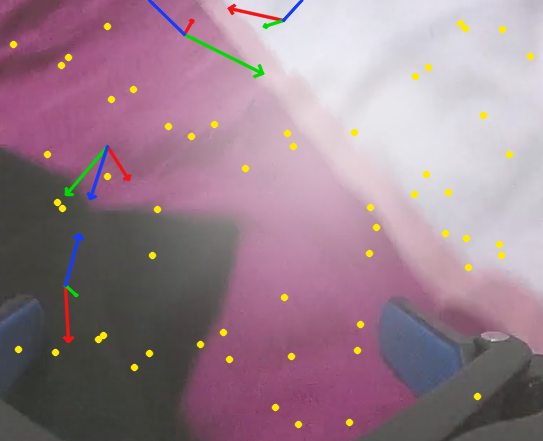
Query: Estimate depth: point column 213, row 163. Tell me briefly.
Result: Point column 213, row 163 sits 235 mm from the camera.
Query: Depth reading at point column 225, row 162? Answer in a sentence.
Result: The distance between the lens and point column 225, row 162 is 232 mm.
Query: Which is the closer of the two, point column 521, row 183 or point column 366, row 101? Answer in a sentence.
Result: Looking at point column 521, row 183 and point column 366, row 101, the camera sits closer to point column 521, row 183.
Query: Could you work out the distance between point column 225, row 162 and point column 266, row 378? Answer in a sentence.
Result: The 3D distance between point column 225, row 162 and point column 266, row 378 comes to 107 mm.
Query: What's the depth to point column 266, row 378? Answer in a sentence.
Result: The distance from the camera to point column 266, row 378 is 155 mm.
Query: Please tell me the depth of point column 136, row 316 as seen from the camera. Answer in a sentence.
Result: The z-distance from the camera to point column 136, row 316 is 177 mm.
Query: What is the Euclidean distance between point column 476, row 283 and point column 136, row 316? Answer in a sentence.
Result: Measured in 3D, the distance from point column 476, row 283 to point column 136, row 316 is 112 mm.
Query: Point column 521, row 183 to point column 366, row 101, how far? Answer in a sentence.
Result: distance from point column 521, row 183 to point column 366, row 101 is roughly 82 mm
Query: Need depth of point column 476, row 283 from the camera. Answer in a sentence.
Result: The estimated depth of point column 476, row 283 from the camera is 148 mm.
